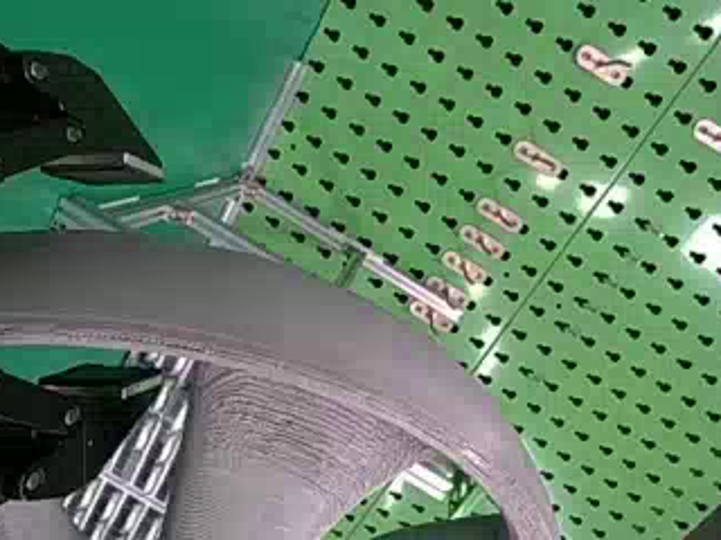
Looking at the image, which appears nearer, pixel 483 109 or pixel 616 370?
pixel 483 109

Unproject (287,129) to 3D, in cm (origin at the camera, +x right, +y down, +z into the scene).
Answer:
(-11.7, -22.6, 78.2)

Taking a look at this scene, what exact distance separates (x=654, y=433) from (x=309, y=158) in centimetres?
73.7

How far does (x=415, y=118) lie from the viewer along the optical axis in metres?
0.73

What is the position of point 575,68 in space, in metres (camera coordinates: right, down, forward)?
(0.305, -0.286, 0.684)

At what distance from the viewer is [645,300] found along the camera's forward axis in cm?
75.7

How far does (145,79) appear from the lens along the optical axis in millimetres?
414

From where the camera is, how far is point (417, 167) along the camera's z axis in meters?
0.75

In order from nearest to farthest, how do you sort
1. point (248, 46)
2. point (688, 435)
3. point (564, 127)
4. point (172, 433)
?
point (248, 46) → point (564, 127) → point (172, 433) → point (688, 435)

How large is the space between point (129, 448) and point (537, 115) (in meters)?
0.82

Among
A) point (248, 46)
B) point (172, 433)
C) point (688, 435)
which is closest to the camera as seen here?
point (248, 46)

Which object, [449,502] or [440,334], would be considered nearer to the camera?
[440,334]

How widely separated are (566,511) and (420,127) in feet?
2.40

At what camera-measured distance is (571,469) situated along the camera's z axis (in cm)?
85.4

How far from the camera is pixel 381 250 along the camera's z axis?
2.610ft

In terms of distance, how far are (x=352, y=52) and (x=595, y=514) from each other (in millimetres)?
897

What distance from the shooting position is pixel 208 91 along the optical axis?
535 millimetres

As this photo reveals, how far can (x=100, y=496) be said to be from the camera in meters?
0.82

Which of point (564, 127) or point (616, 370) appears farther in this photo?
point (616, 370)

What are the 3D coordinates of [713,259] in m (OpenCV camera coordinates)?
(0.534, -0.015, 0.726)

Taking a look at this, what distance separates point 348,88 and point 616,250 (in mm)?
485

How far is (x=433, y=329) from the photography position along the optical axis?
2.690ft

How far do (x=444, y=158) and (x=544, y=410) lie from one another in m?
0.46
